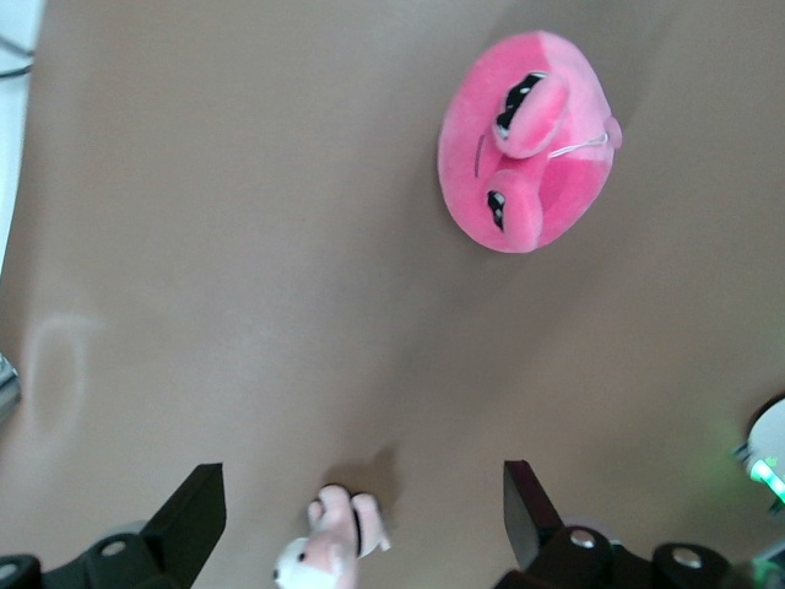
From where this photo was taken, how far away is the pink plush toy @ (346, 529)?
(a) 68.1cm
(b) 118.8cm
a
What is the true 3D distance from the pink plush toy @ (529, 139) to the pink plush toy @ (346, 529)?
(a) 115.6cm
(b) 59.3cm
b
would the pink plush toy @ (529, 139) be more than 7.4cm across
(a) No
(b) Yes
b
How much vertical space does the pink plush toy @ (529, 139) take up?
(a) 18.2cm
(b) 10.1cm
a
